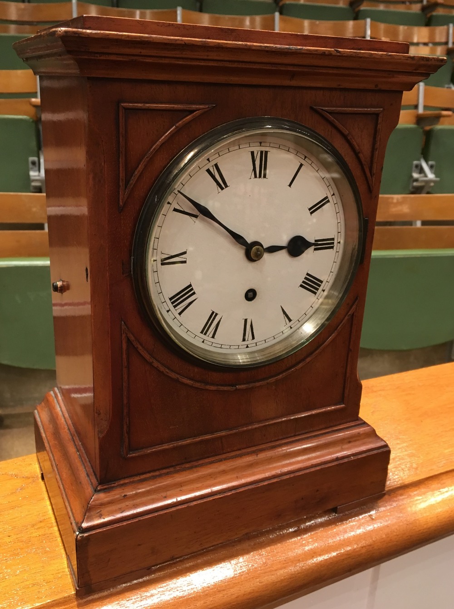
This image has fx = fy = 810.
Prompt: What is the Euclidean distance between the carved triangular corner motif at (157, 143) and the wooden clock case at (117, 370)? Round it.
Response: About 16 cm

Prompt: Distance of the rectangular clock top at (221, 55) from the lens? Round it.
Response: About 51 cm

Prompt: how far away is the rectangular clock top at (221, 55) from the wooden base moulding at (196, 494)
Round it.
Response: About 31 cm

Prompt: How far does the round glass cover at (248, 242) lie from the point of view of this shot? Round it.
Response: About 58 cm

